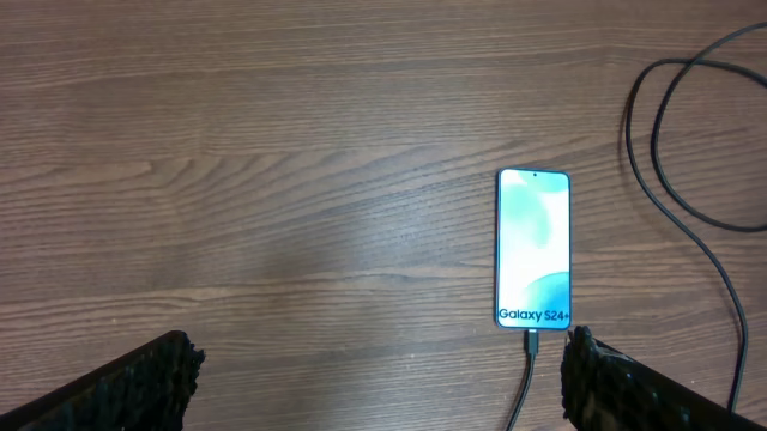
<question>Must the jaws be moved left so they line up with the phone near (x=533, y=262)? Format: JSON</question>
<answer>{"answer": false}</answer>
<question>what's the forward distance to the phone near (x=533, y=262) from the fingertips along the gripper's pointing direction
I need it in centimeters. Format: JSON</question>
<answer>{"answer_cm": 25.3}</answer>
